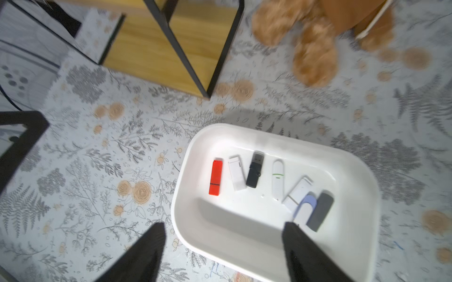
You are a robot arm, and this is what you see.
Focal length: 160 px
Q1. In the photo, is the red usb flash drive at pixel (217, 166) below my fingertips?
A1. No.

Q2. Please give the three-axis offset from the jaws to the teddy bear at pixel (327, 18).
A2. Move 16.8 cm to the right, 14.0 cm up and 25.6 cm forward.

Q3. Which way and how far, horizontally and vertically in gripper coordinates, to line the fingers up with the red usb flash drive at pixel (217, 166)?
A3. To center the red usb flash drive at pixel (217, 166) on the tool axis, the gripper moves 1.3 cm to the left and 7.6 cm down.

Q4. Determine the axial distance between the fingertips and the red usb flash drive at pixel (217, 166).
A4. The red usb flash drive at pixel (217, 166) is 17.2 cm ahead.

